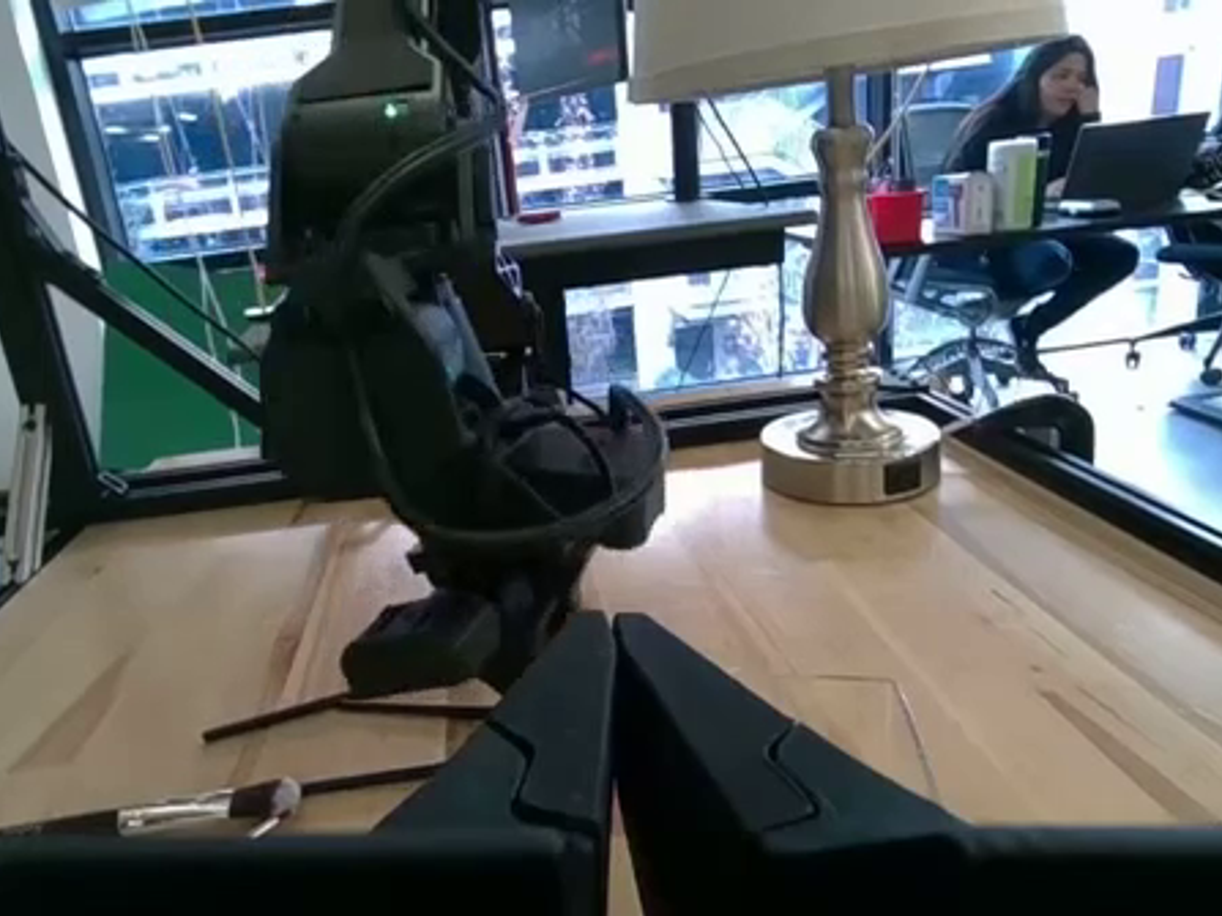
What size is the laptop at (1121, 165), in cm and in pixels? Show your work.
Real span ≈ 34.4 cm
Edges: (1070, 171), (1192, 158)
Span in the image = √((1192 − 1070)² + (171 − 158)²) = 123 px
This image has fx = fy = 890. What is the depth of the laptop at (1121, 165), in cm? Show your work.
Distance from the camera = focal length × real span / span in the image = 890 × 34.4 / 123 = 248.9 cm
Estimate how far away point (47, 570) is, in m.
0.669
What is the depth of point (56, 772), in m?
0.419
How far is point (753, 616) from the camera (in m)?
0.488
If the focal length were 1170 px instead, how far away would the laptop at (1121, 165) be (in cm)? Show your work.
Distance from the camera = focal length × real span / span in the image = 1170 × 34.4 / 123 = 327.2 cm
